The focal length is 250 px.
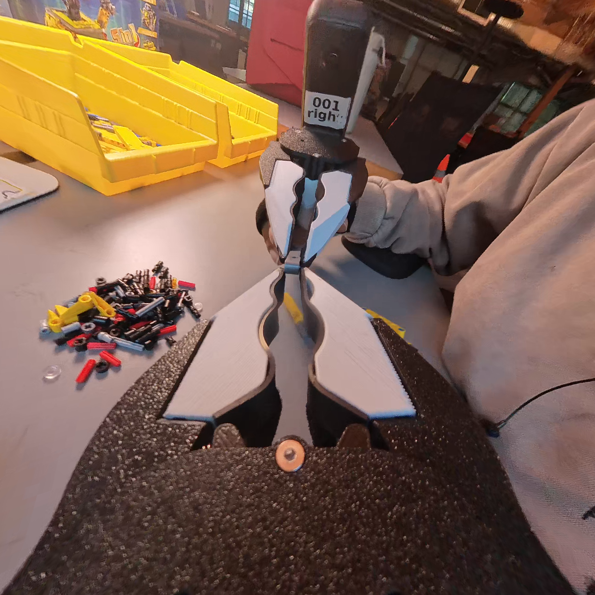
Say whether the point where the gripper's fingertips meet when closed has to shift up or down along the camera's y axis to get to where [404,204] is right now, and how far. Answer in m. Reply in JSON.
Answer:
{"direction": "up", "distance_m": 0.111}

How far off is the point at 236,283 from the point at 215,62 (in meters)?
1.023

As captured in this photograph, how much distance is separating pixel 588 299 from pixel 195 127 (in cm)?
52.7

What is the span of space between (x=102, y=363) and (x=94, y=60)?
536 mm

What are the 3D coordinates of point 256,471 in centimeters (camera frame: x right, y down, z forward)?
(-0.8, 3.5, 5.0)

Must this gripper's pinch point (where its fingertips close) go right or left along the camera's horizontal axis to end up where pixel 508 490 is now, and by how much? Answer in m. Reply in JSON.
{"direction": "right", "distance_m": 0.043}

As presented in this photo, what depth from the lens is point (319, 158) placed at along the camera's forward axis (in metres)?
0.212

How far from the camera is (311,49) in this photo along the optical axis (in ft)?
0.594

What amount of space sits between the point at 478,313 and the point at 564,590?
0.255m

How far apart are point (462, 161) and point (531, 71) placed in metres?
3.770

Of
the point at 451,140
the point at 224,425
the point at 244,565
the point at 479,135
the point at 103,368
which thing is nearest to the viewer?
the point at 244,565

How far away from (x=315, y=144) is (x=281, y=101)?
885 millimetres

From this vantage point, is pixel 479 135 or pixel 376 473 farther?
pixel 479 135

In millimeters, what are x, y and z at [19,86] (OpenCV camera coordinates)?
(-274, -208, 246)

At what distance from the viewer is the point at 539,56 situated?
4372mm

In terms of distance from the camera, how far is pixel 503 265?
24.3cm

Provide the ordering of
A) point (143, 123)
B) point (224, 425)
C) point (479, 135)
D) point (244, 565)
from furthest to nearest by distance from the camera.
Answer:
point (479, 135), point (143, 123), point (224, 425), point (244, 565)

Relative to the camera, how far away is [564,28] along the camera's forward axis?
4.122 m

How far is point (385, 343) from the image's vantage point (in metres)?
0.086

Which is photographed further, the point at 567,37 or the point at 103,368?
the point at 567,37

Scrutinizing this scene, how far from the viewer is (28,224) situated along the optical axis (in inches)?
9.43

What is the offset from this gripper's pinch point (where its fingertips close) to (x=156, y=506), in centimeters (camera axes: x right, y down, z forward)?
(-2.5, 5.2, -10.8)

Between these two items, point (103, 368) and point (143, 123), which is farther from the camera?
point (143, 123)

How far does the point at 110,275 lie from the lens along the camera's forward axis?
22.8cm

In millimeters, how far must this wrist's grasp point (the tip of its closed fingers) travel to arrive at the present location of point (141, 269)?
179

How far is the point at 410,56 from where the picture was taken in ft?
15.409

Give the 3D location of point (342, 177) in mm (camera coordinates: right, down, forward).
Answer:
(37, -99, 206)
